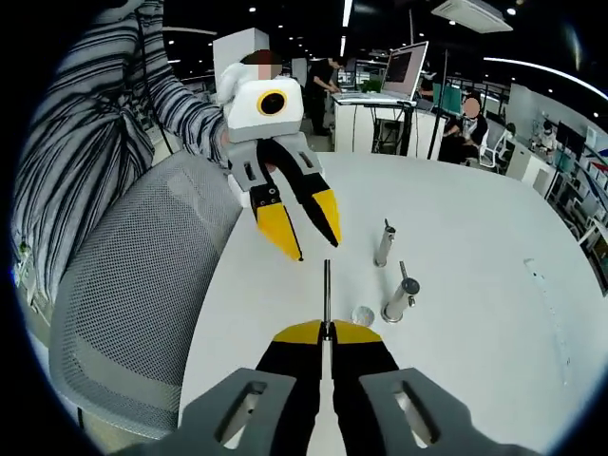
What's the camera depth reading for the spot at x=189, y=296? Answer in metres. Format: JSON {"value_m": 0.244}
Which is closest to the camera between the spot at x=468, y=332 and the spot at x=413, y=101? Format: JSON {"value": "spot at x=468, y=332"}
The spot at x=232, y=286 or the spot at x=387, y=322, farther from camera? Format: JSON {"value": "spot at x=232, y=286"}
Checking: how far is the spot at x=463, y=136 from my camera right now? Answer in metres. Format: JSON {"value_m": 1.651}
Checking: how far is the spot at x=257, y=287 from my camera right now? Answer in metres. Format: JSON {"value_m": 0.247}
